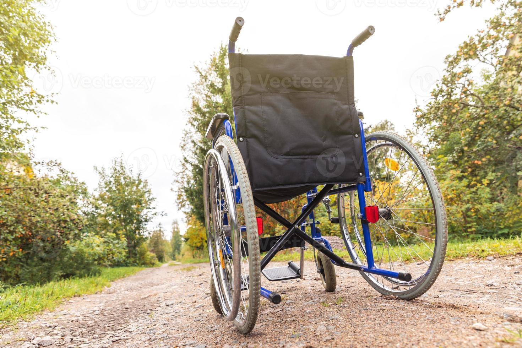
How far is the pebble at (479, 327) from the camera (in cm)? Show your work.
Opposite edges: (472, 325), (487, 328)
Physical size ~ 6.0 cm
Size in pixels = sqrt((487 - 472)**2 + (328 - 325)**2) = 15 px
Focal length ~ 310 px
Depth = focal length * physical size / size in pixels = 310 * 6.0 / 15 = 124.0 cm
